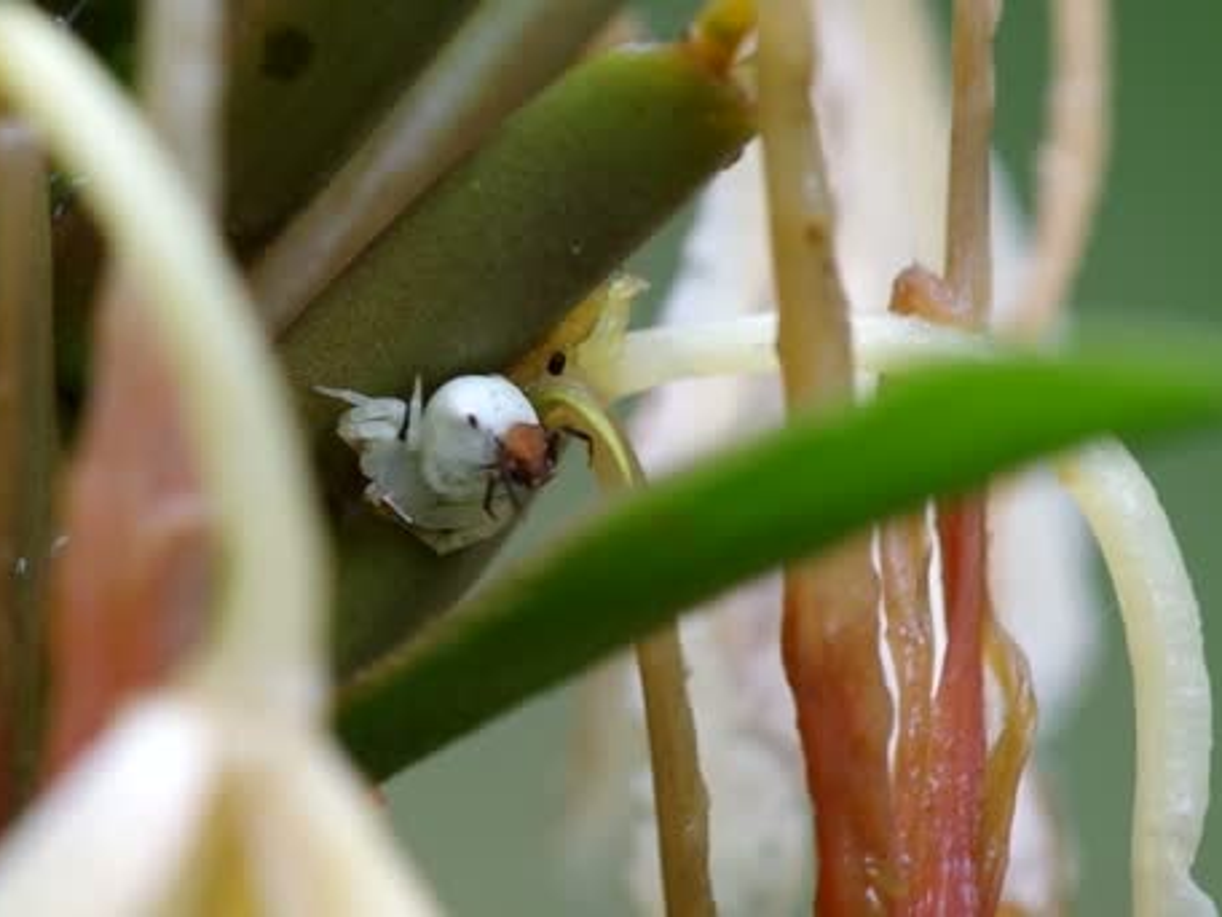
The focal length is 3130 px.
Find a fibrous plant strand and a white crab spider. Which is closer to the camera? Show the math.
Fibrous plant strand: at (14, 424), depth ≈ 12.0 cm
White crab spider: at (448, 457), depth ≈ 14.2 cm
Compare the depths: 12.0 < 14.2
Closer: fibrous plant strand
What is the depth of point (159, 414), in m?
0.105
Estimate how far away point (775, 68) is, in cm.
12.9
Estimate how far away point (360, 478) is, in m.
0.146
